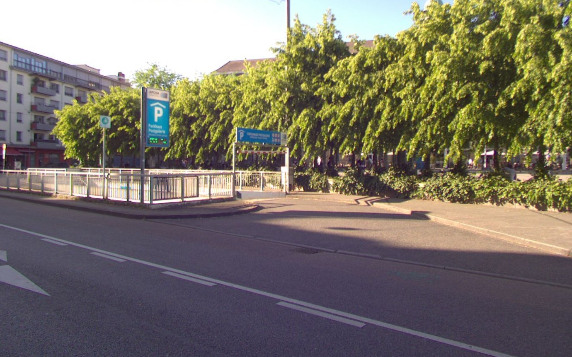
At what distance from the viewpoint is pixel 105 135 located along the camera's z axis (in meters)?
32.1

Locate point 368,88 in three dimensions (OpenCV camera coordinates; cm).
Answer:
(329, -353, 1679)

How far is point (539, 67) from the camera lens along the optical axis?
37.2 ft

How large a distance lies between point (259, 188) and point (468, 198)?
12.3 meters

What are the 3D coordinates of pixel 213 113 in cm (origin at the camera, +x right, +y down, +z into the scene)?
(-475, -414, 2644)

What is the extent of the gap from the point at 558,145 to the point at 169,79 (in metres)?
46.9

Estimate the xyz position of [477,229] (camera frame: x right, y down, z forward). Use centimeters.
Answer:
(436, 112, 1003)

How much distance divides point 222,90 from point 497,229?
65.9 ft

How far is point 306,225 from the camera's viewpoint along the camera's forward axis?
35.9 feet

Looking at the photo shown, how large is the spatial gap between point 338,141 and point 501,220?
29.8ft

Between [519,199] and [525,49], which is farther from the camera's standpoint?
[519,199]

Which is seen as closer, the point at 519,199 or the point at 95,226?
the point at 95,226

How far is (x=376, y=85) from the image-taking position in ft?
53.9

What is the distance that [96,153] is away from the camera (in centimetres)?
3258

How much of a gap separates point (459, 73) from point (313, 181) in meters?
8.72

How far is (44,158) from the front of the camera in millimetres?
63693

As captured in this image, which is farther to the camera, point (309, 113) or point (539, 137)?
point (309, 113)

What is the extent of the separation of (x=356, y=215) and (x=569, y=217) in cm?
535

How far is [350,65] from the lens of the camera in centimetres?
1739

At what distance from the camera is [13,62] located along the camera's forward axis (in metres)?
56.9

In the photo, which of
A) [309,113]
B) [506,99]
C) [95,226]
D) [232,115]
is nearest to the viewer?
[95,226]

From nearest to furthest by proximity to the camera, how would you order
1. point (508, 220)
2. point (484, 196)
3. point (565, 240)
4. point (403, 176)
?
point (565, 240) < point (508, 220) < point (484, 196) < point (403, 176)

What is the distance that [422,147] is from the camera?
15898mm
